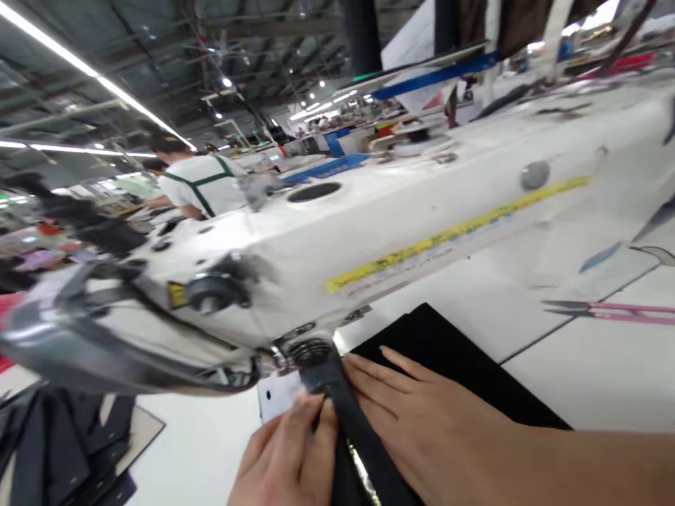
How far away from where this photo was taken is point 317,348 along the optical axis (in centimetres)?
13.3

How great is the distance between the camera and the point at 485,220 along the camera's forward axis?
0.118 m

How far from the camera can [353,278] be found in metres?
0.110

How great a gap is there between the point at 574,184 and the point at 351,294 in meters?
0.159

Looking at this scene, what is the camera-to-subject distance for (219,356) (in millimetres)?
112

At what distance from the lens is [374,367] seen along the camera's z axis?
204mm

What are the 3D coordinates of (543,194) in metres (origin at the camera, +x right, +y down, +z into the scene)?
(0.118, -0.044, 0.119)

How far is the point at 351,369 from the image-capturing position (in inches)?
8.28

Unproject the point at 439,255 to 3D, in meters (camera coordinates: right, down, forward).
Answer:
(0.059, 0.002, 0.122)

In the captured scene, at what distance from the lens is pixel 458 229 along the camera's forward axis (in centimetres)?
11.5

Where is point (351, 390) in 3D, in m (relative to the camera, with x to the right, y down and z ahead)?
(0.013, 0.158, 0.190)

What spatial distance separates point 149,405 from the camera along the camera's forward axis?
275 mm

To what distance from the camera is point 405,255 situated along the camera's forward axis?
0.112m

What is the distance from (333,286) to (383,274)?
28 millimetres

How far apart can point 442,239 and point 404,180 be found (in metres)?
0.045
